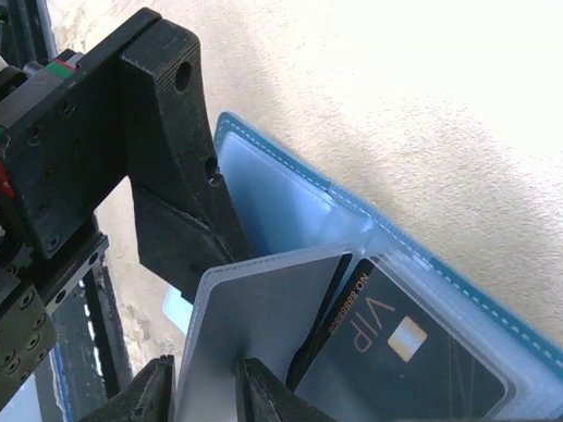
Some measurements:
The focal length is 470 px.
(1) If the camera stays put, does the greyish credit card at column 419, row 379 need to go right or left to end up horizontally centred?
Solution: left
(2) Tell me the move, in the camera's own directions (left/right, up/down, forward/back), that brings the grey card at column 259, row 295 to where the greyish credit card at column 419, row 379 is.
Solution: 5 centimeters to the right, 2 centimeters down and 0 centimeters forward
